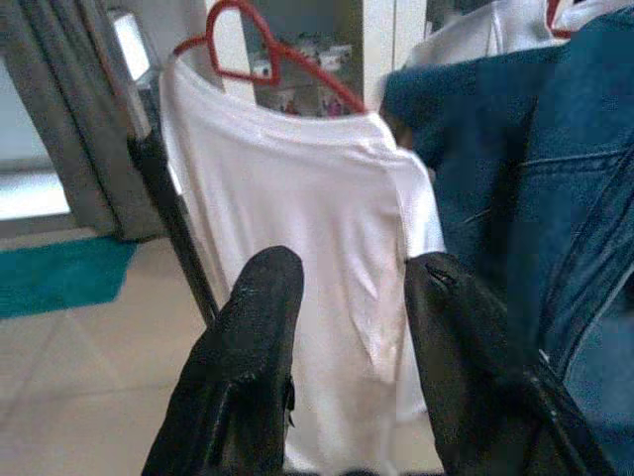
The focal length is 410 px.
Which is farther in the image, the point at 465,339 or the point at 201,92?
the point at 201,92

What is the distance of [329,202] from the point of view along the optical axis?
31.7cm

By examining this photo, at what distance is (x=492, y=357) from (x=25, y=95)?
3.867 feet

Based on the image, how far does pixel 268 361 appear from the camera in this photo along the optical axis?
0.06m

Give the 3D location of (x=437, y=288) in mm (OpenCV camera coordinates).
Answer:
(23, 10, 79)

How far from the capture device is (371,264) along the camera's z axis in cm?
32.0

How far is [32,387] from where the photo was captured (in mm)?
927

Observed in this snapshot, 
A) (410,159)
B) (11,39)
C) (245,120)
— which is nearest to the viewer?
(410,159)

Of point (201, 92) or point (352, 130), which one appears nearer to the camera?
point (352, 130)

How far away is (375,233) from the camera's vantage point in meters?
0.30

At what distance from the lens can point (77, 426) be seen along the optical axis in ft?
2.81

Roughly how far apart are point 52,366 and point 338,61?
0.98m

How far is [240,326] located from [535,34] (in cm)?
38.5

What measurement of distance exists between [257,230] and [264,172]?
0.08 meters

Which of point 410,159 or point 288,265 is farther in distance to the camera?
point 410,159

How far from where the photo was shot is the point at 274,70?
0.30m

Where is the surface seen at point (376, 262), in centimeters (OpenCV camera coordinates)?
(4.4, 1.9, 31.6)

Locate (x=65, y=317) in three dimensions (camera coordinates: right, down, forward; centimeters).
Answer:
(-68.7, 21.5, 107.6)

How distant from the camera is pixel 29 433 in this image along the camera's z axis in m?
0.85

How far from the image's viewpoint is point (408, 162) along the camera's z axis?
0.25 m

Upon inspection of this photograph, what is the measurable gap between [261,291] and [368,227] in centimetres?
23.3

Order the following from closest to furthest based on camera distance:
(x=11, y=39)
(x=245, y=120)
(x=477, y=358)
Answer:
(x=477, y=358) < (x=245, y=120) < (x=11, y=39)

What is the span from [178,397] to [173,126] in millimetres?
412
